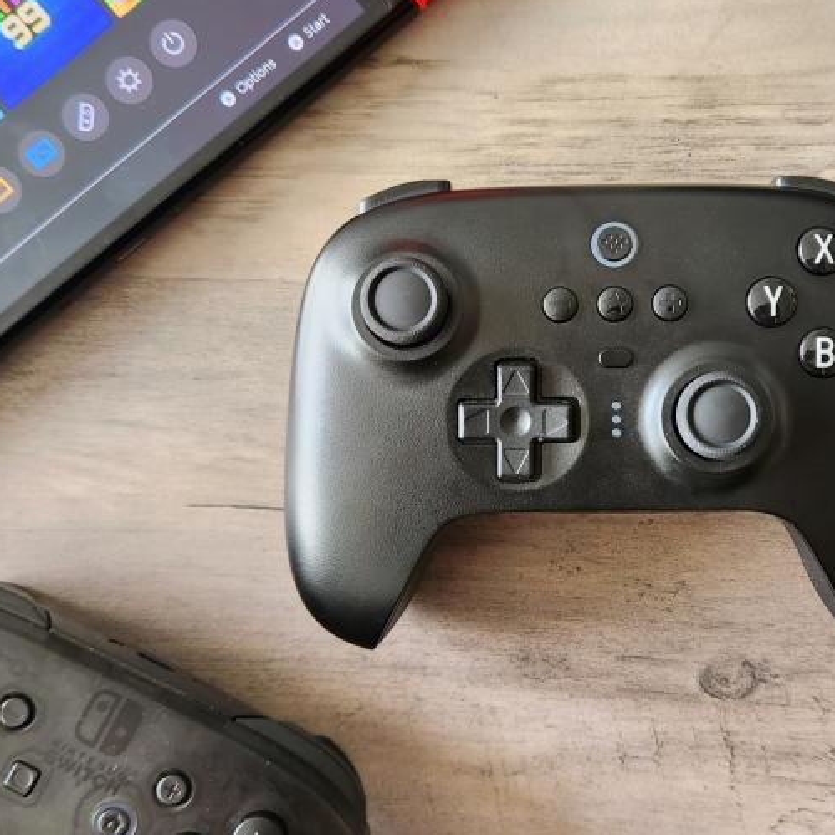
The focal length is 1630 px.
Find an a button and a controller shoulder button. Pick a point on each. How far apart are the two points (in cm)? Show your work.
A button: pixel (517, 420), depth: about 36.1 cm
Controller shoulder button: pixel (822, 189), depth: about 37.0 cm
Difference in the image plane: about 8.6 cm
Depth difference = 37.0 - 36.1 = 0.9 cm
Distance = sqrt(difference in the image plane^2 + depth difference^2) = sqrt(8.6^2 + 0.9^2) = 8.6 cm
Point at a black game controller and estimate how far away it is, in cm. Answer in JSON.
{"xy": [618, 380], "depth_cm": 36.3}
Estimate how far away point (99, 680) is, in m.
0.36
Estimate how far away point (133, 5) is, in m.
0.39
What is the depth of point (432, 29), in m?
0.40
